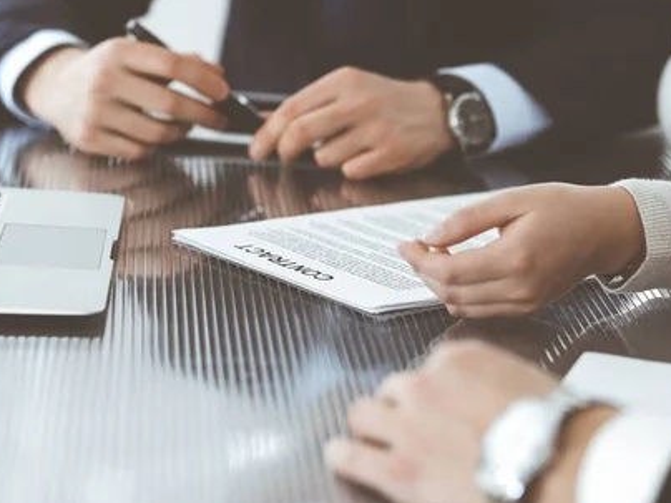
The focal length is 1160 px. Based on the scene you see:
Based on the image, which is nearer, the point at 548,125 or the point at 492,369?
the point at 492,369

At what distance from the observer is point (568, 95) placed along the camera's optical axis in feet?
4.52

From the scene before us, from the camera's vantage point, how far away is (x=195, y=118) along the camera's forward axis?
4.11 feet

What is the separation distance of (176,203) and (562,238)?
402 millimetres

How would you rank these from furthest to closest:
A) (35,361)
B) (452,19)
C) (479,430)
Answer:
(452,19), (35,361), (479,430)

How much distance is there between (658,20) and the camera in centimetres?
146

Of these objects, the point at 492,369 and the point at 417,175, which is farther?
the point at 417,175

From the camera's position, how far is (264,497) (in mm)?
626

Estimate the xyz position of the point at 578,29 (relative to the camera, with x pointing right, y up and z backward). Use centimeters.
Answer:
(30, 27, -144)

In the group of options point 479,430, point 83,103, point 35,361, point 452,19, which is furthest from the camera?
point 452,19

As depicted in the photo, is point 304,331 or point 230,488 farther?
point 304,331

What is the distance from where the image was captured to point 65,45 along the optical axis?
4.44ft

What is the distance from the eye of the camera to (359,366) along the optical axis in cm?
79

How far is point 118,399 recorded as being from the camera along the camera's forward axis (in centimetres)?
72

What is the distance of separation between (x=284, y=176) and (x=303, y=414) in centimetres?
53

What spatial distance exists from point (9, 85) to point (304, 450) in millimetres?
797

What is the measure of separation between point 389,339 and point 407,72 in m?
0.86

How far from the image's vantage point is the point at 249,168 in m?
1.24

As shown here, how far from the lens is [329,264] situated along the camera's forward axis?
3.09 ft

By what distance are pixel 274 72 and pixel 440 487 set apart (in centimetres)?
122

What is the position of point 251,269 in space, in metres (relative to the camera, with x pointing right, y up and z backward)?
(-0.07, -0.01, -0.94)

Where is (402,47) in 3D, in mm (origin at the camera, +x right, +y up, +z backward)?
(94, 285, -1620)

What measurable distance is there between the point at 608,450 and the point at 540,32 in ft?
3.47
